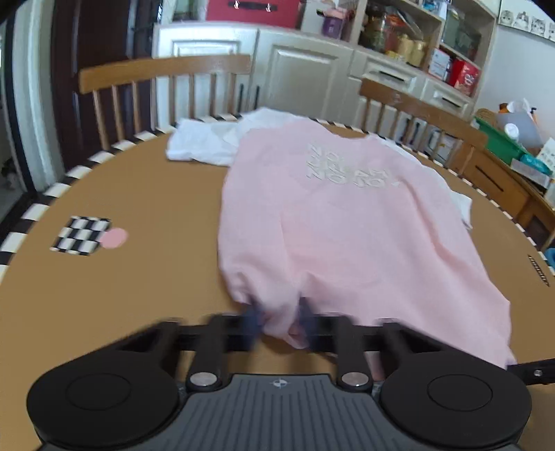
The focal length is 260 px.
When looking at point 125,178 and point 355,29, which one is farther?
point 355,29

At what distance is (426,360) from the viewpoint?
62 mm

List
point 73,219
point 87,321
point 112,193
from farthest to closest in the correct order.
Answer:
point 112,193 > point 73,219 > point 87,321

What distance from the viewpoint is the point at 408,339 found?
0.080m

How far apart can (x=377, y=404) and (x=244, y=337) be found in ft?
0.183

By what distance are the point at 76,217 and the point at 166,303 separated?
14.2 cm

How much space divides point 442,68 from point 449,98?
0.595 ft

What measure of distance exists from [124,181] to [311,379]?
11.34 inches

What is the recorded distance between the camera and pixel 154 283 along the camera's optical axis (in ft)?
0.567

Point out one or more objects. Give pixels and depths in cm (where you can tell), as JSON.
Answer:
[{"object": "wooden chair", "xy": [163, 71], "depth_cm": 50.3}, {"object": "white garment", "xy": [205, 142], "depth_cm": 32.0}, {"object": "pink shirt", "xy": [347, 222]}, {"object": "checkered marker", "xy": [82, 236], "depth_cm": 18.1}, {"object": "tan table", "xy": [139, 194], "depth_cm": 23.9}]

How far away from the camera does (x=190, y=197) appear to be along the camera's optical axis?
9.93 inches

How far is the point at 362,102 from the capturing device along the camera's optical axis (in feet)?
3.423

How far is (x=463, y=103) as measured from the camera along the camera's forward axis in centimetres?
104.2

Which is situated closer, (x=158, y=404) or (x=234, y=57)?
(x=158, y=404)

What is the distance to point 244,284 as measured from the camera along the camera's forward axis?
6.16 inches

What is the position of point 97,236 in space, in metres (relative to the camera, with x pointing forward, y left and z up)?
(0.186, 0.162, 0.005)

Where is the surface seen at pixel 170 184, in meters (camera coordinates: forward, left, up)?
(0.263, 0.123, 0.064)

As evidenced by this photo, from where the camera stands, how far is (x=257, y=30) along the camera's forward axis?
0.768m
